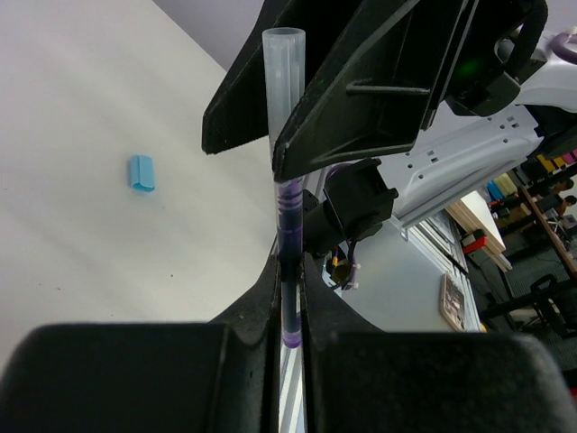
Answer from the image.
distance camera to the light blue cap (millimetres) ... 373
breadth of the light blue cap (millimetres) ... 23
